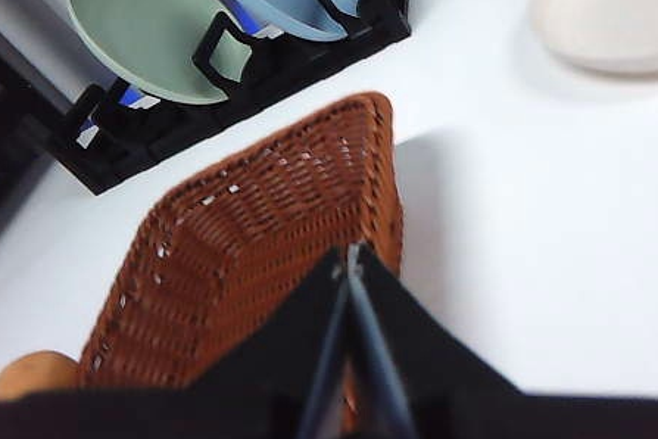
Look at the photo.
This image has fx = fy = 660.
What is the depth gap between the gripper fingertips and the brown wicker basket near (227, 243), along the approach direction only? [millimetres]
296
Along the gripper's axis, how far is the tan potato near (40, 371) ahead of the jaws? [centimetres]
21.0
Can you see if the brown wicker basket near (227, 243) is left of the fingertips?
yes
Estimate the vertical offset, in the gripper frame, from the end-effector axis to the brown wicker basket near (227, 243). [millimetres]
164 down
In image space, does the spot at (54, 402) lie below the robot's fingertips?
yes
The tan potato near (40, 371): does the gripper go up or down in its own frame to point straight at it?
down
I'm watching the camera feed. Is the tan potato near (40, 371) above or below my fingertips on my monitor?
below
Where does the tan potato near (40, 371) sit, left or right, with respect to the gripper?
left
